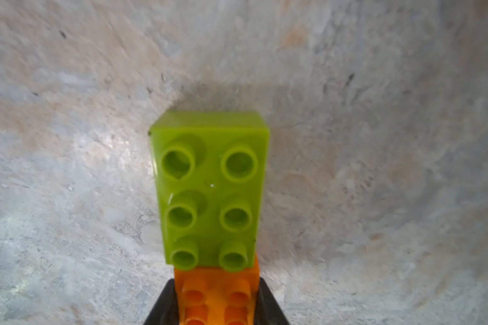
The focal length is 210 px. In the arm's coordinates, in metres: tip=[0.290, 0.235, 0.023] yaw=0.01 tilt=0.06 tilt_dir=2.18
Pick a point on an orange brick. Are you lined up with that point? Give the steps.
Orange brick: pixel (216, 294)
Going straight down, the gripper lands at: (214, 286)
Error right in the picture ≈ 0.001 m
Error up in the picture ≈ 0.012 m (as if seen from straight overhead; perspective puts the point's pixel below the landing spot)
Picture right, in the arm's axes = (cos(yaw), sin(yaw)) = (cos(0.01), sin(0.01)) = (1.000, 0.010)
Picture up, in the arm's axes = (-sin(yaw), cos(yaw)) = (-0.010, 1.000)
Move = error right × picture right + error up × picture up = 0.001 × (1.000, 0.010) + 0.012 × (-0.010, 1.000) = (0.001, 0.012) m
New position = tip + move = (0.290, 0.235) + (0.001, 0.012) = (0.291, 0.247) m
Distance to move = √(0.001² + 0.012²) = 0.012 m
Lined up (within 0.02 m)? 0.012 < 0.02, so yes
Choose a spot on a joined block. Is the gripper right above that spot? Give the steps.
Joined block: pixel (212, 193)
Going straight down, the gripper lands at: (214, 286)
Error right in the picture ≈ 0.000 m
Error up in the picture ≈ 0.052 m
Picture right, in the arm's axes = (cos(yaw), sin(yaw)) = (cos(0.01), sin(0.01)) = (1.000, 0.010)
Picture up, in the arm's axes = (-sin(yaw), cos(yaw)) = (-0.010, 1.000)
Move = error right × picture right + error up × picture up = 0.000 × (1.000, 0.010) + 0.052 × (-0.010, 1.000) = (-0.001, 0.052) m
New position = tip + move = (0.290, 0.235) + (-0.001, 0.052) = (0.289, 0.287) m
Distance to move = √((-0.001)² + 0.052²) = 0.052 m
Lined up (within 0.02 m)? 0.052 ≥ 0.02, so no
